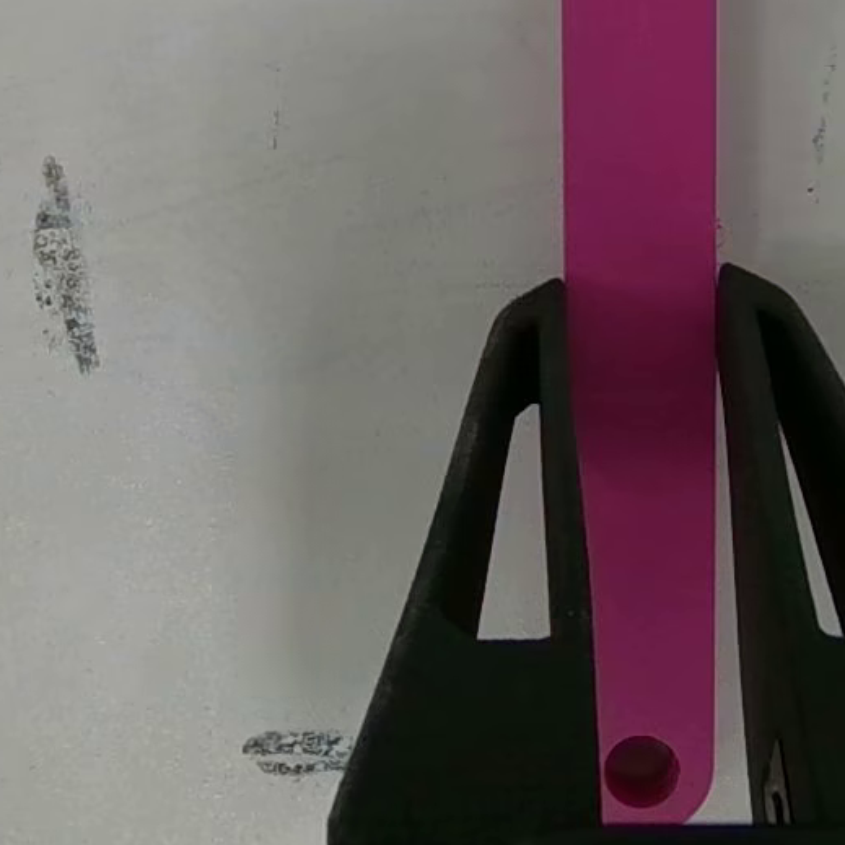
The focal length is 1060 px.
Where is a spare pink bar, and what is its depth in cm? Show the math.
Position in the image: (640, 248)
Edges: (565, 291), (715, 290)
Size in pixels = sqrt((715 - 565)**2 + (291 - 290)**2) = 150 px
Real size ~ 1.7 cm
Depth = focal length * real size / size in pixels = 1060 * 1.7 / 150 = 12.0 cm
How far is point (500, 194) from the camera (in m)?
0.13
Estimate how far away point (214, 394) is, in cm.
13.3
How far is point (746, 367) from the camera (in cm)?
11.2
